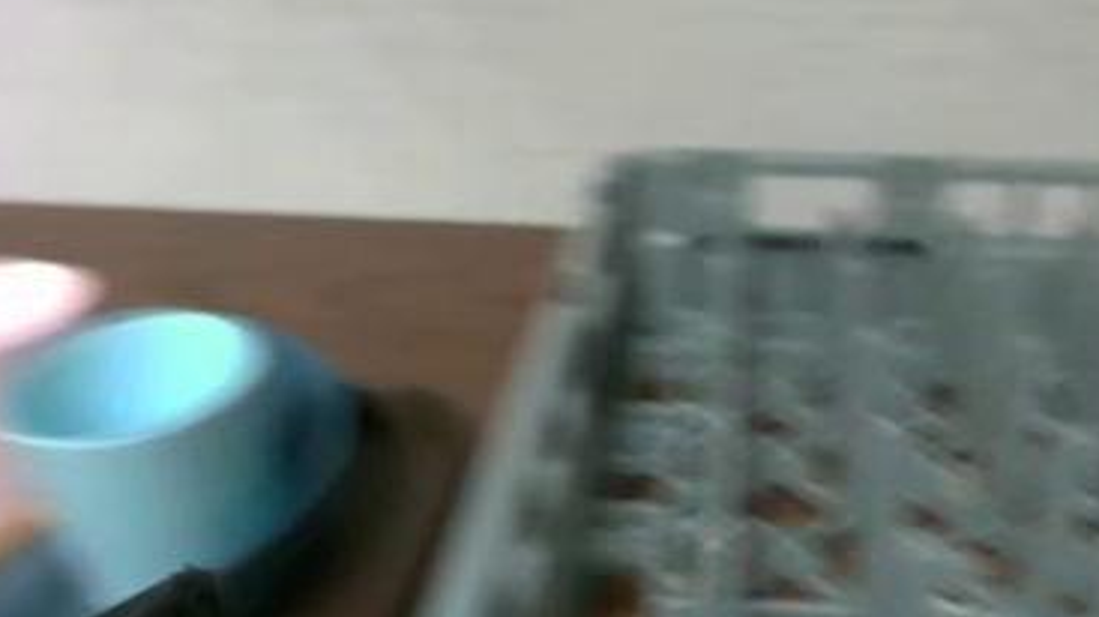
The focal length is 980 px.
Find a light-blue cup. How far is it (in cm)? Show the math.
Pixel: (160, 384)
Opposite edges: (115, 319), (245, 555)
Span in pixels = √((245 - 115)² + (555 - 319)²) = 269 px
Actual span ≈ 9.4 cm
Depth = focal length · actual span / span in pixels = 980 · 9.4 / 269 = 34.2 cm
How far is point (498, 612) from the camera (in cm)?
21.9
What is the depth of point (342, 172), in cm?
63.3
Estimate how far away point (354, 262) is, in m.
0.585
